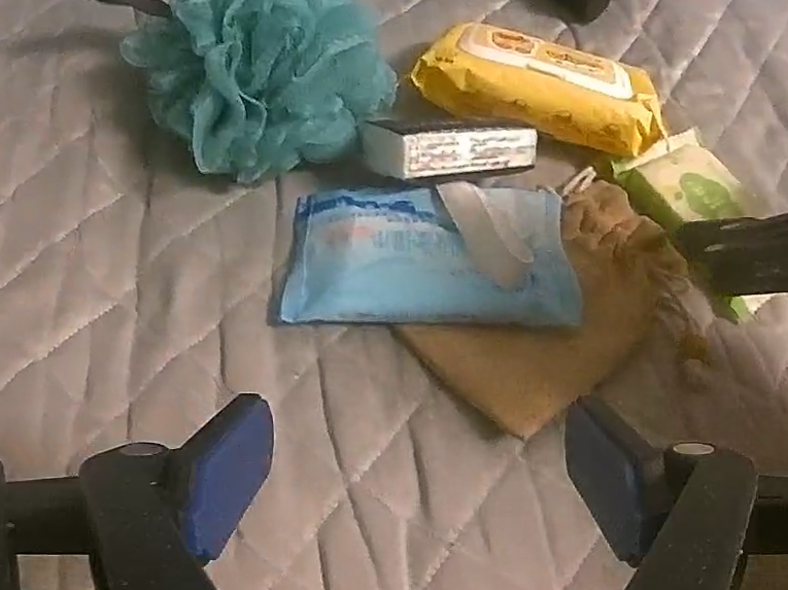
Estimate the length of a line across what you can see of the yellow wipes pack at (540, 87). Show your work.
True size ≈ 12.9 cm
Opposite edges: (421, 56), (660, 119)
Size in the image = √((660 - 421)² + (119 - 56)²) = 247 px
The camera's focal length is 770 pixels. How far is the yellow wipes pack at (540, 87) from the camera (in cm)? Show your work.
Depth = focal length · true size / size in the image = 770 · 12.9 / 247 = 40.2 cm
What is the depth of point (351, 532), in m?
0.262
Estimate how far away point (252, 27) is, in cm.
31.3
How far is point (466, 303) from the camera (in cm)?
31.6
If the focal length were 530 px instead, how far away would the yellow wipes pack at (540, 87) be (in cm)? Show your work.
Depth = focal length · true size / size in the image = 530 · 12.9 / 247 = 27.7 cm
